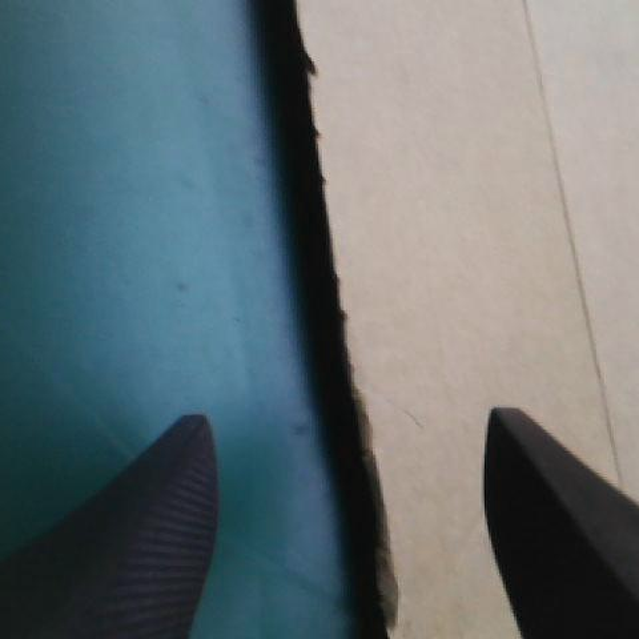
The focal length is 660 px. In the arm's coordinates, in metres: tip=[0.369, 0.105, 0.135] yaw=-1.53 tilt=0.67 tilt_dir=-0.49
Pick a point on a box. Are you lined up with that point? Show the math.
Box: pixel (485, 200)
Spot straight below the gripper: (261, 448)
Error right in the image ~ 0.078 m
Error up in the image ~ 0.079 m
Image right, in the arm's axes = (cos(yaw), sin(yaw)) = (cos(-1.53), sin(-1.53)) = (0.041, -0.999)
Image up, in the arm's axes = (-sin(yaw), cos(yaw)) = (0.999, 0.041)
Move = error right * image right + error up * image up = 0.078 * (0.041, -0.999) + 0.079 * (0.999, 0.041) = (0.082, -0.075) m
Target = tip + move = (0.369, 0.105) + (0.082, -0.075) = (0.451, 0.030) m
Length of the move = sqrt(0.082**2 + (-0.075)**2) = 0.111 m
Lined up (within 0.02 m)? 0.111 >= 0.02, so no
